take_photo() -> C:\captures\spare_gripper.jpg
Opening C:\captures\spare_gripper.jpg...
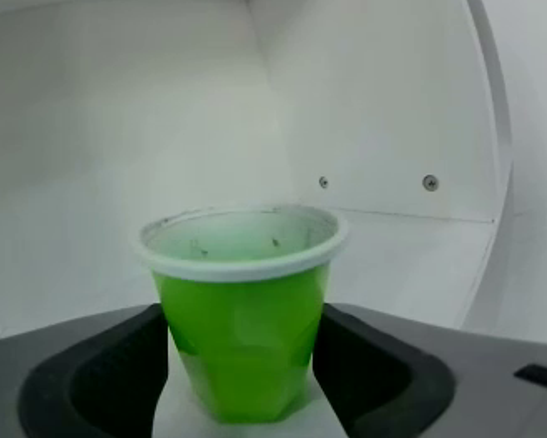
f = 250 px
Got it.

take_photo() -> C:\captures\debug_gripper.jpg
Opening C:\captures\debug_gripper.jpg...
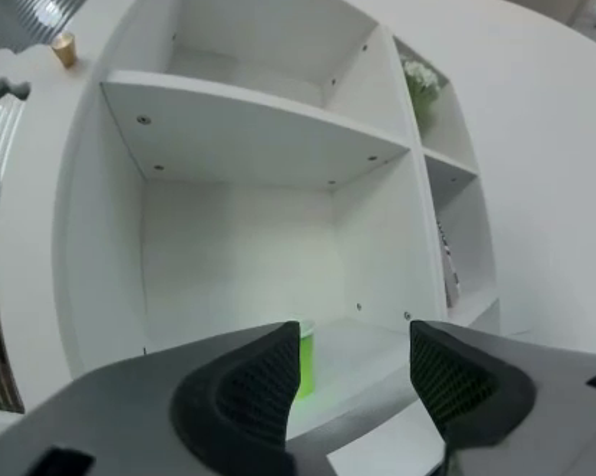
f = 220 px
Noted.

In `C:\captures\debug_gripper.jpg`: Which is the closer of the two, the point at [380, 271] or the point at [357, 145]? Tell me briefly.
That's the point at [357, 145].
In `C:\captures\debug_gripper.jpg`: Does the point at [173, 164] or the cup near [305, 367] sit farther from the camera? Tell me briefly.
It's the point at [173, 164].
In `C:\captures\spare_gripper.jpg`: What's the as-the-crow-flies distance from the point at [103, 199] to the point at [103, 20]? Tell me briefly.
Around 18.8 cm.
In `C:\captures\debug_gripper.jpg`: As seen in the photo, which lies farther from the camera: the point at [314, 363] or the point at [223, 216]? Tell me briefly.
The point at [223, 216] is further away.
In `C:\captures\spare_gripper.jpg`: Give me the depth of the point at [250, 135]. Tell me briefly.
The point at [250, 135] sits about 30.1 cm away.
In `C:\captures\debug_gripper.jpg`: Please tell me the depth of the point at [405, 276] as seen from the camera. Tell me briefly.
Approximately 32.4 cm.
